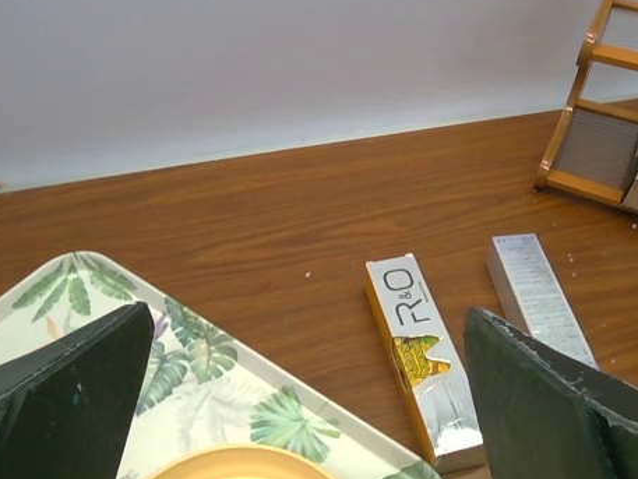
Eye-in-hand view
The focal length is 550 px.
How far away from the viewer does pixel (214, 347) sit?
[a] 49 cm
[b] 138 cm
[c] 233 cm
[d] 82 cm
a
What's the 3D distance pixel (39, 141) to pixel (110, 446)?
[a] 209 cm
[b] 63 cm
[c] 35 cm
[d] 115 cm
b
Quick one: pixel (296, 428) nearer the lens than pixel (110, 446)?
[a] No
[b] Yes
a
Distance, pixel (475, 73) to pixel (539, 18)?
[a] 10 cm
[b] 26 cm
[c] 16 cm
a
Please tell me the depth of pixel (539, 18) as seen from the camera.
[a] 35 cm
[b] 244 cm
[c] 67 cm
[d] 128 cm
c
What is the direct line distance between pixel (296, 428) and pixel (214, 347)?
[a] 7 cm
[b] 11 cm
b
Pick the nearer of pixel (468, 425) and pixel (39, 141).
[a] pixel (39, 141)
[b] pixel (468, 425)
b
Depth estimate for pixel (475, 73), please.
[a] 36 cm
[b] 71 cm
b
